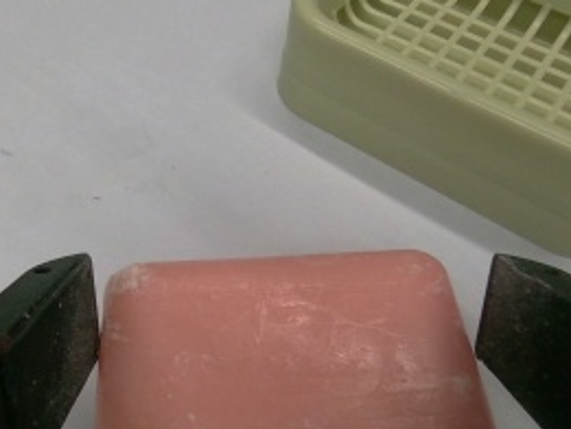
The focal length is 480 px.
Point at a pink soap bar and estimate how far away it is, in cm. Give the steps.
Position in the image: (292, 406)
Opposite edges: (98, 398), (478, 379)
Apparent size = √((478 − 98)² + (398 − 379)²) = 380 px
Real size ≈ 7.2 cm
Distance from the camera = focal length × real size ÷ apparent size = 480 × 7.2 ÷ 380 = 9.1 cm
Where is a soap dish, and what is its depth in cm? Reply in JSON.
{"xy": [467, 88], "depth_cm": 12.5}
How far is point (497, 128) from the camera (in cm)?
12.3
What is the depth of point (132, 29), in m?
0.184
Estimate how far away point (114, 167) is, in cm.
15.1
